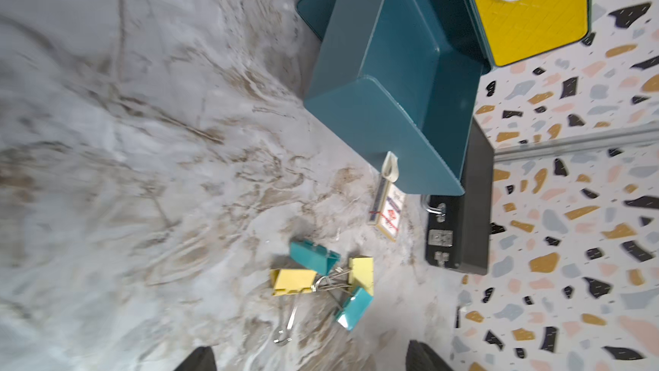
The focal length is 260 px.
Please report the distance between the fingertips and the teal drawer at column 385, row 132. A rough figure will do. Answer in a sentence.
The gap between the jaw tips and the teal drawer at column 385, row 132 is about 17 cm.
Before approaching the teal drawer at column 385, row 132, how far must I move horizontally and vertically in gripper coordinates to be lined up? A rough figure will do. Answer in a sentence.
The alignment correction needed for the teal drawer at column 385, row 132 in the gripper frame is 6 cm right and 5 cm up.
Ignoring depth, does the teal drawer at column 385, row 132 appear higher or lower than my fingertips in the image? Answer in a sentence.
In the image, the teal drawer at column 385, row 132 appears higher than the fingertips.
